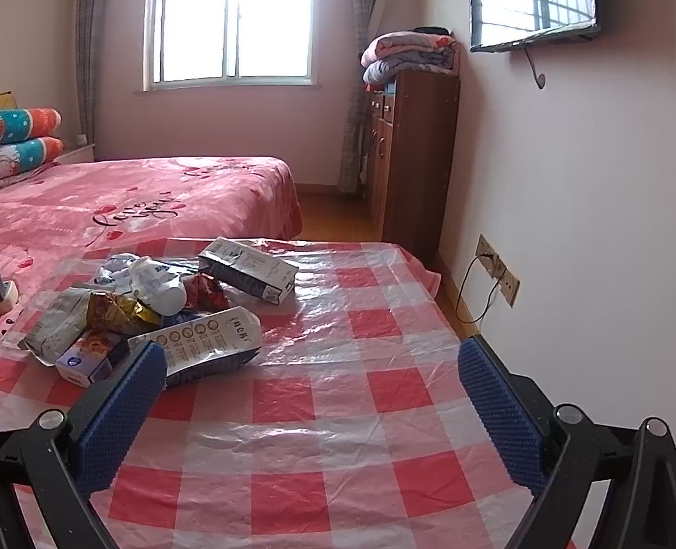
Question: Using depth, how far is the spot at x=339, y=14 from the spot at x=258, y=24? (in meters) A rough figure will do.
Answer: 0.63 meters

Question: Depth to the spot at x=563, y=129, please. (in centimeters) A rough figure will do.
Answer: That's 72 centimeters.

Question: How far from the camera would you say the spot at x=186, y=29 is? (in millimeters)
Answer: About 2185 millimeters.

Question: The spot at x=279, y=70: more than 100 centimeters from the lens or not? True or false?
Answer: true

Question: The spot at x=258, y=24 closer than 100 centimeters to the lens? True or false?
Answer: false

